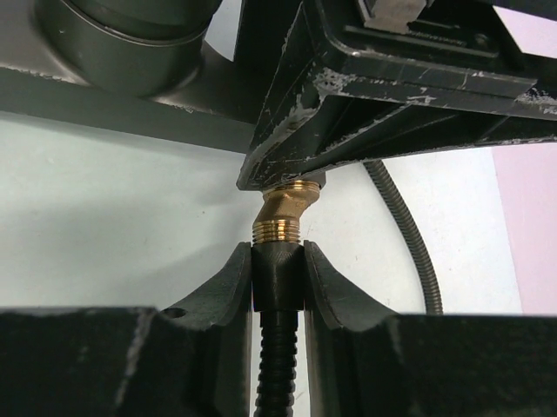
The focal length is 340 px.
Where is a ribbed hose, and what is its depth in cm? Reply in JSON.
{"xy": [279, 325], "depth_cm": 12.4}
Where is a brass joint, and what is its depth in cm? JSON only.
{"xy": [287, 201], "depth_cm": 13.8}
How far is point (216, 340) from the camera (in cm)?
6.3
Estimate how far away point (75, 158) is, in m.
0.14
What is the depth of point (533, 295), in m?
0.52
